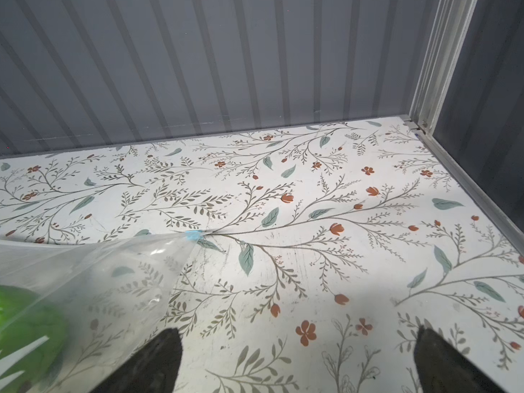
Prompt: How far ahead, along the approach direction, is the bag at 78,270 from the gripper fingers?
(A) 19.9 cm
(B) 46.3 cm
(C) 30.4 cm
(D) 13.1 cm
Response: D

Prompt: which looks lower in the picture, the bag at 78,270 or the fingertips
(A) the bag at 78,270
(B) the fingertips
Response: B

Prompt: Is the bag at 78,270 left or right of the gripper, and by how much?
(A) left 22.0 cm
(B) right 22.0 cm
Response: A

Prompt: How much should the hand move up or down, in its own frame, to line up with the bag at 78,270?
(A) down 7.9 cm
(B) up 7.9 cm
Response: A

